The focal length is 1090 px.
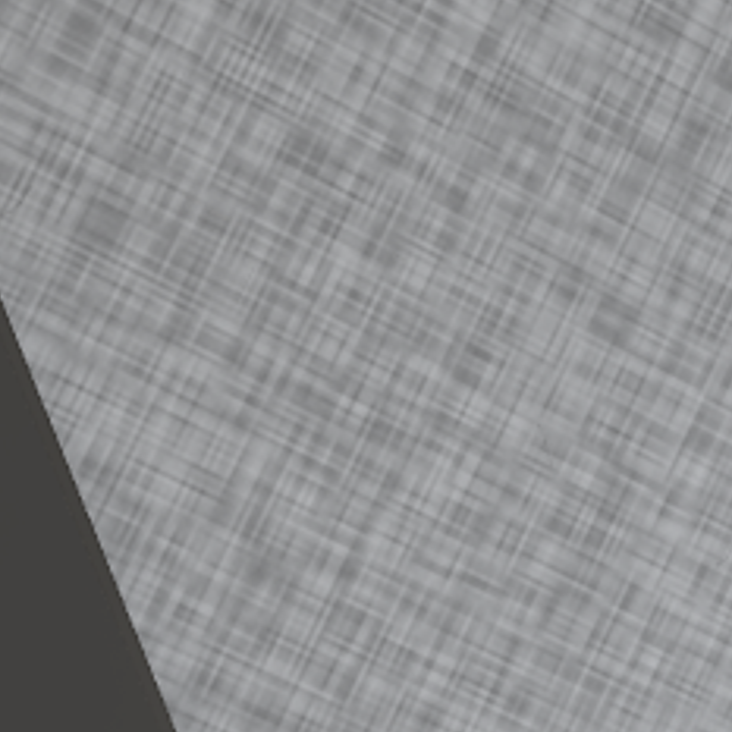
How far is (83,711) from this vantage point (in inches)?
8.30

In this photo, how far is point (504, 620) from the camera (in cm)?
23.1

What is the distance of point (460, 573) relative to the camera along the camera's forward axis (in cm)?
23.0

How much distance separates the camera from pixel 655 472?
23.6cm
